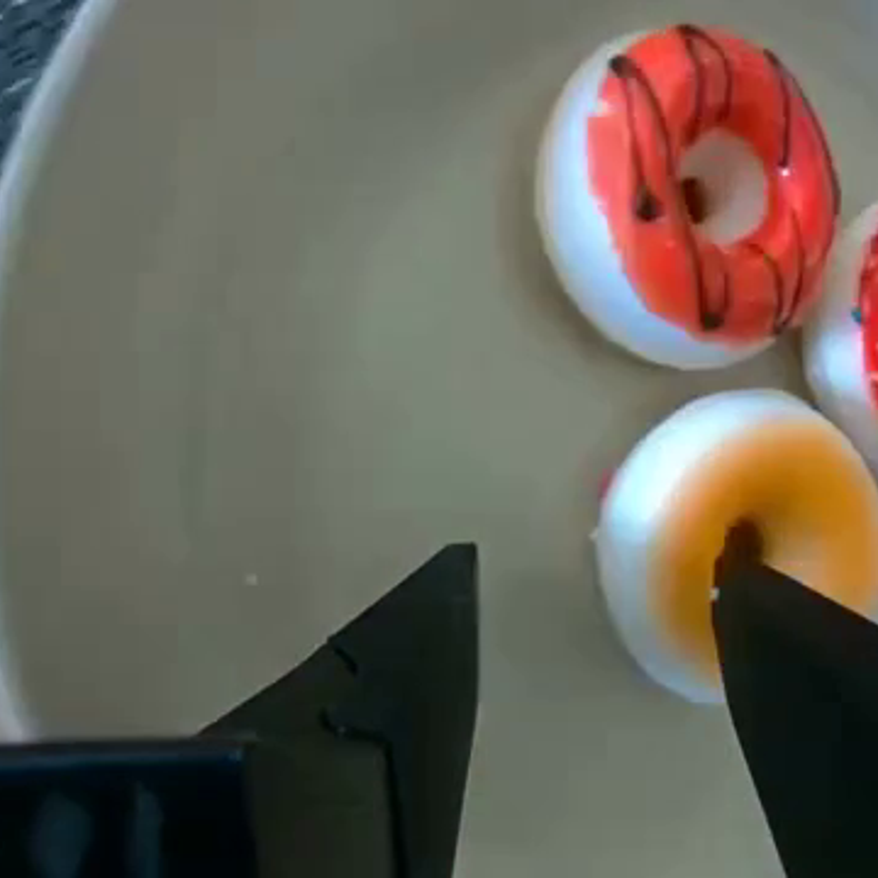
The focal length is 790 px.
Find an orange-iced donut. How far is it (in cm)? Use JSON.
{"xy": [820, 464], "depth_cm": 12.3}
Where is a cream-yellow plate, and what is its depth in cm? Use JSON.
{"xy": [6, 389], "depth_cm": 7.8}
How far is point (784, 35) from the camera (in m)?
0.138
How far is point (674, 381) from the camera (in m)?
0.135
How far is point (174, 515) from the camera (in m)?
0.095
